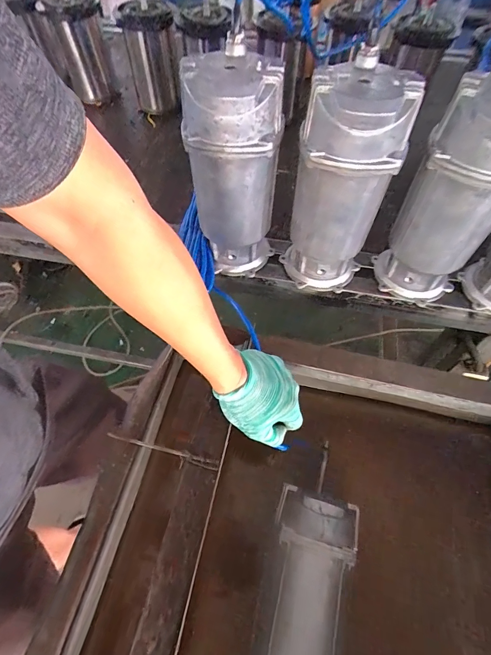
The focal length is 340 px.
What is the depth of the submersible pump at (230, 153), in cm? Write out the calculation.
Endpoints: (230, 37), (230, 275)
Physical size ≈ 35.4 cm
Size in the image = 275 − 37 = 238 px
Distance = focal length × physical size / size in the image = 340 × 35.4 / 238 = 50.6 cm
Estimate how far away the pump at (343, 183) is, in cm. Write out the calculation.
Endpoints: (379, 47), (308, 288)
Physical size ≈ 36.5 cm
Size in the image = √((379 − 308)² + (288 − 47)²) = 251 px
Distance = focal length × physical size / size in the image = 340 × 36.5 / 251 = 49.4 cm
